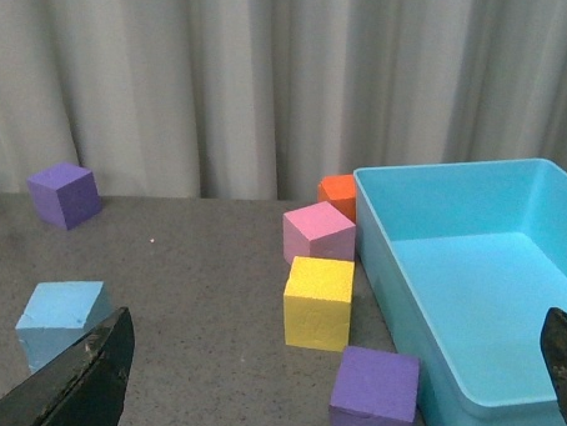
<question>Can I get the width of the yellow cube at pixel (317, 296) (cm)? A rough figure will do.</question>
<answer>6 centimeters</answer>
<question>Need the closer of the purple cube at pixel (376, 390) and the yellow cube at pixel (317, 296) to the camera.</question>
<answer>the purple cube</answer>
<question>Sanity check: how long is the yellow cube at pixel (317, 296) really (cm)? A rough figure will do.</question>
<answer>8 centimeters</answer>
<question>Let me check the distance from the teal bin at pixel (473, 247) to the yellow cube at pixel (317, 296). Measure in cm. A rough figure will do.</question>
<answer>27 centimeters</answer>
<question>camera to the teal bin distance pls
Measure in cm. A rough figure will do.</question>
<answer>61 centimeters</answer>
